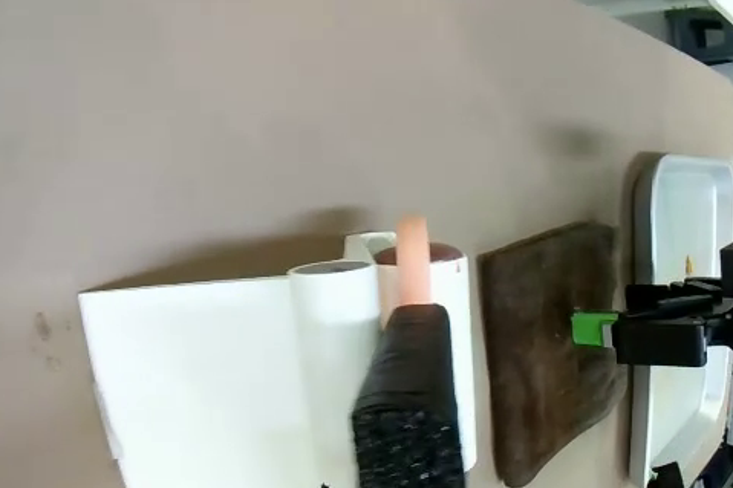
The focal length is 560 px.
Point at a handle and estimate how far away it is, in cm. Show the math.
Position in the image: (416, 462)
Opposite edges: (355, 455), (459, 445)
Size in pixels = sqrt((459 - 355)^2 + (455 - 445)^2) = 104 px
Real size ≈ 2.0 cm
Depth = focal length * real size / size in pixels = 560 * 2.0 / 104 = 10.8 cm
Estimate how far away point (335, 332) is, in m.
0.15
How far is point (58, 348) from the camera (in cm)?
16.6
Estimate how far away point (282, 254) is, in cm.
23.3
